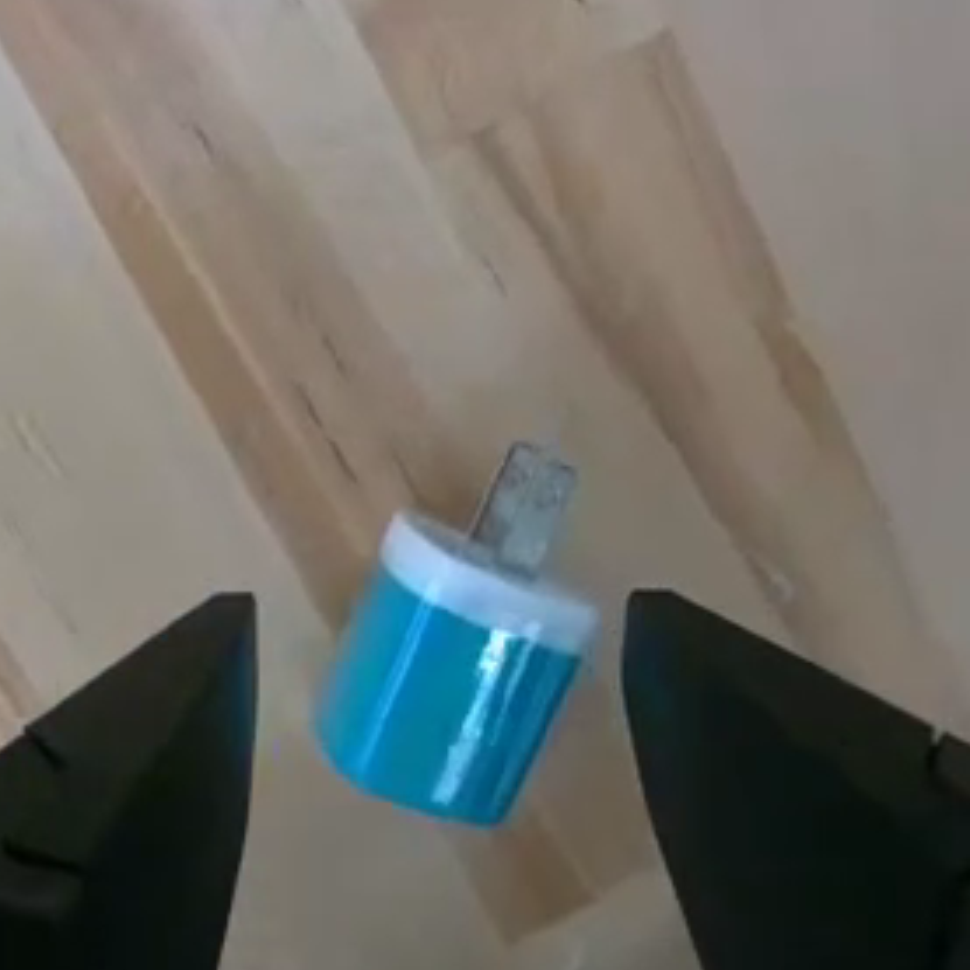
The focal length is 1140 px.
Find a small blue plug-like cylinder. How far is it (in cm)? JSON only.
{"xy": [456, 695], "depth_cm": 14.9}
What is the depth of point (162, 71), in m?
0.16
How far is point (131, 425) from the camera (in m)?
0.17
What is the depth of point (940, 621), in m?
0.19
